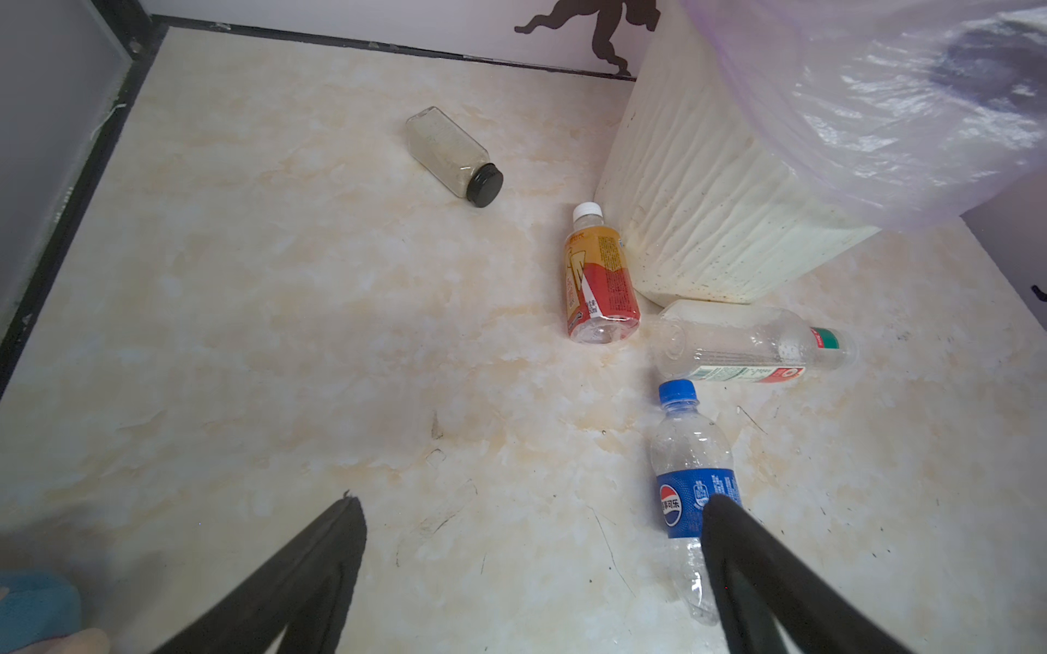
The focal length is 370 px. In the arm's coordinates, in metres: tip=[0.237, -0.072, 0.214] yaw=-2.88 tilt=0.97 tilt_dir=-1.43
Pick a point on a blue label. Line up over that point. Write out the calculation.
Blue label: pixel (685, 486)
Where the gripper would land: (479, 524)
Offset right in the image ≈ 0.143 m
Offset up in the image ≈ 0.022 m
Image right, in the arm's axes = (cos(yaw), sin(yaw)) = (cos(-2.88), sin(-2.88)) = (-0.966, -0.259)
Image up, in the arm's axes = (-sin(yaw), cos(yaw)) = (0.259, -0.966)
Move = offset right × image right + offset up × image up = 0.143 × (-0.966, -0.259) + 0.022 × (0.259, -0.966) = (-0.132, -0.058) m
Goal = tip + move = (0.237, -0.072) + (-0.132, -0.058) = (0.105, -0.130) m
Length of the move = √((-0.132)² + (-0.058)²) = 0.144 m
Lined up before moving (within 0.02 m)? 0.144 ≥ 0.02, so no
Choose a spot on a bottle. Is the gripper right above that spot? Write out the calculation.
Bottle: pixel (441, 146)
Where the gripper would land: (479, 524)
Offset right in the image ≈ -0.057 m
Offset up in the image ≈ 0.311 m
Image right, in the arm's axes = (cos(yaw), sin(yaw)) = (cos(-2.88), sin(-2.88)) = (-0.966, -0.259)
Image up, in the arm's axes = (-sin(yaw), cos(yaw)) = (0.259, -0.966)
Move = offset right × image right + offset up × image up = -0.057 × (-0.966, -0.259) + 0.311 × (0.259, -0.966) = (0.136, -0.286) m
Goal = tip + move = (0.237, -0.072) + (0.136, -0.286) = (0.373, -0.358) m
Length of the move = √(0.136² + (-0.286)²) = 0.317 m
Lined up (within 0.02 m)? 0.317 ≥ 0.02, so no
